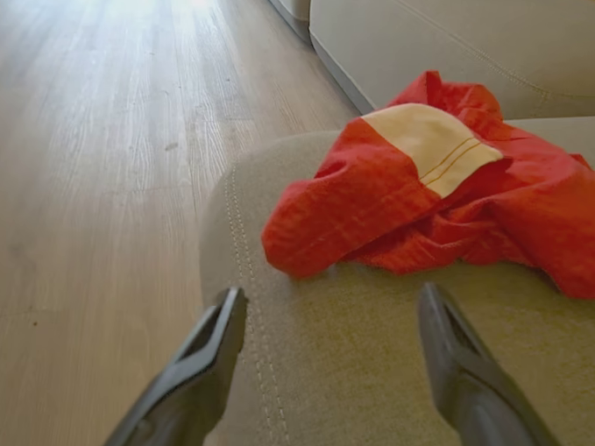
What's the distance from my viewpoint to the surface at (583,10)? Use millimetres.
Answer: Its depth is about 773 mm.
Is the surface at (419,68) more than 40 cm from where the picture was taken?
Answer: Yes
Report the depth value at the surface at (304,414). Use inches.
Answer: The surface at (304,414) sits about 7.7 in away.
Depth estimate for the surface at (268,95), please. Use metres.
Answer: Its depth is about 1.282 m.
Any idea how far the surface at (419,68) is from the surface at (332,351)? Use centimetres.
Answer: Looks like 69.6 cm.
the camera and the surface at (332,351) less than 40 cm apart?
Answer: Yes
